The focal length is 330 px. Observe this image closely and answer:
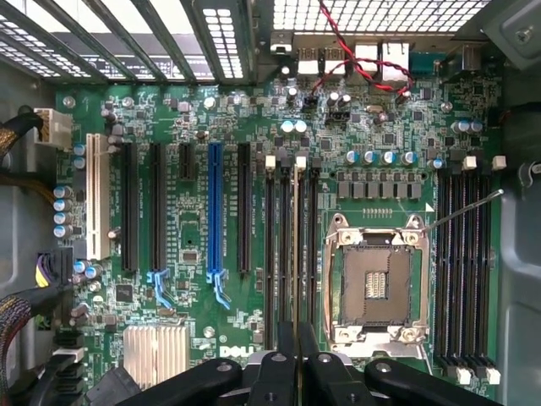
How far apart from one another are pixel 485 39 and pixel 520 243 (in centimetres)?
13.9

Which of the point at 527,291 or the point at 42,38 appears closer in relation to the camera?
the point at 42,38

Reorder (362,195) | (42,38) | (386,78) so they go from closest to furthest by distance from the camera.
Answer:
(42,38)
(386,78)
(362,195)

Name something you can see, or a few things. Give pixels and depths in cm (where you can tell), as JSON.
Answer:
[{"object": "ram", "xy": [292, 271]}, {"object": "open CPU socket", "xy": [377, 283], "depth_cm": 24.3}]

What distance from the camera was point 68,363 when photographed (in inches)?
9.06

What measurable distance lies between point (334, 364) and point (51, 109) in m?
0.23

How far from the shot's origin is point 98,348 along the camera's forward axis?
242 mm

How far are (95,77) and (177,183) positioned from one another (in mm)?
91

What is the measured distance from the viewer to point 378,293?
0.24 m

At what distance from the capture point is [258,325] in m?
0.24

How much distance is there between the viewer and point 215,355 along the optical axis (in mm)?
243

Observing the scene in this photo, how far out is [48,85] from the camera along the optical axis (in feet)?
0.77

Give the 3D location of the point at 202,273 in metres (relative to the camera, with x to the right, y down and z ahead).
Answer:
(-0.049, 0.049, 0.242)

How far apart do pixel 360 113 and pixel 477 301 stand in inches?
6.38

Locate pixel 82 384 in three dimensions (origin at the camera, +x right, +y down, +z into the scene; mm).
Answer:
(-137, 130, 241)

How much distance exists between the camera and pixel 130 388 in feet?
0.65

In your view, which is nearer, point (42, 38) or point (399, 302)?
point (42, 38)

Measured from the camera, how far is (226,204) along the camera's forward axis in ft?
0.79
